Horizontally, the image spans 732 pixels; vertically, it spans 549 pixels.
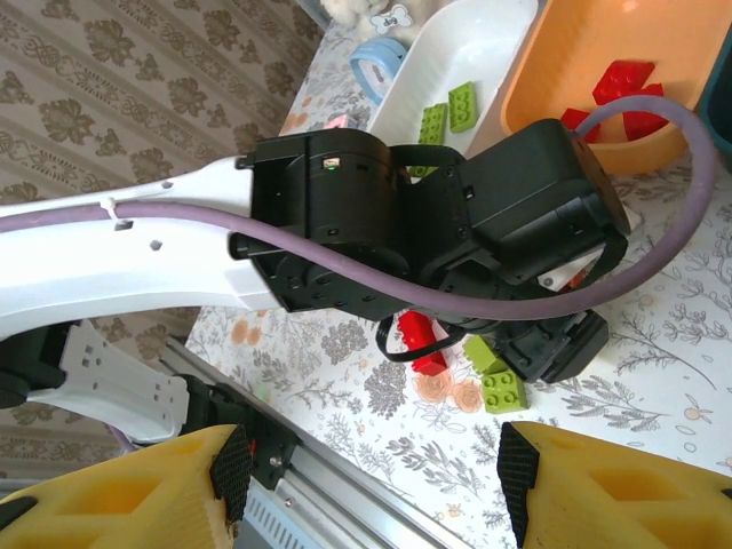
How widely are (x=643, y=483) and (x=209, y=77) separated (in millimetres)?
889

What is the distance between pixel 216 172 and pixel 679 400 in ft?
1.131

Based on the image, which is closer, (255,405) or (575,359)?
(575,359)

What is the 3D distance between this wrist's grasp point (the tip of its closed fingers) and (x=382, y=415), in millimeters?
398

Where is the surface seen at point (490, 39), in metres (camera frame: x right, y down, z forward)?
(0.151, -0.294, 0.554)

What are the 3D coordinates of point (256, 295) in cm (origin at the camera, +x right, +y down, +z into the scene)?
(-5.2, 1.0, 20.5)

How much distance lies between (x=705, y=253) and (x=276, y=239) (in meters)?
0.340

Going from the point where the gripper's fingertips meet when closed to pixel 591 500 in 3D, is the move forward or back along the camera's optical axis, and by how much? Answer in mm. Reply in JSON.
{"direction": "back", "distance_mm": 33}

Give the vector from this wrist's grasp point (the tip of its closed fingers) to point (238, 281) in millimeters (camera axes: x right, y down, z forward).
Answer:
(-58, -32, 101)

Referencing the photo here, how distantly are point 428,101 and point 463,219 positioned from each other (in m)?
0.437

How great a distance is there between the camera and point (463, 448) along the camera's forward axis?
40.6 cm

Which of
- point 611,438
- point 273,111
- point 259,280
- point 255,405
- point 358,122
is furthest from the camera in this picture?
point 273,111

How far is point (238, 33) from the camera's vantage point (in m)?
0.819

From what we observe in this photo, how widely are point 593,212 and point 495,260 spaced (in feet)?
0.152

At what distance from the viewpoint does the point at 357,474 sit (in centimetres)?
46.9

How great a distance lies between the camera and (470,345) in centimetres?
40.5

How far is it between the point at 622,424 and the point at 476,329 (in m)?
0.159

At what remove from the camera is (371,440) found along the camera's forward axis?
47.1 cm

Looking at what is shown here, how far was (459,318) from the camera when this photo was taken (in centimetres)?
25.4

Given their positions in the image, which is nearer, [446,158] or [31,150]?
[446,158]

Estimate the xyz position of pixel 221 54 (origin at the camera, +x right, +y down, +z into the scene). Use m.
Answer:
(-0.269, -0.400, 0.805)

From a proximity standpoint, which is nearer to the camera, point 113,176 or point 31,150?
point 31,150

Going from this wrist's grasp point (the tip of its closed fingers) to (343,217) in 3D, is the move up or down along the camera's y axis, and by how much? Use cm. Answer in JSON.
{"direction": "up", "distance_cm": 5.9}

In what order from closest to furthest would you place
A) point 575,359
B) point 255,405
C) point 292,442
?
point 575,359 → point 292,442 → point 255,405

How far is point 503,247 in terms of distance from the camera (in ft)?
0.687

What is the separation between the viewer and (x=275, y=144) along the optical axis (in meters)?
0.206

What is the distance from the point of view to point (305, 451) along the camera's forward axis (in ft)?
1.718
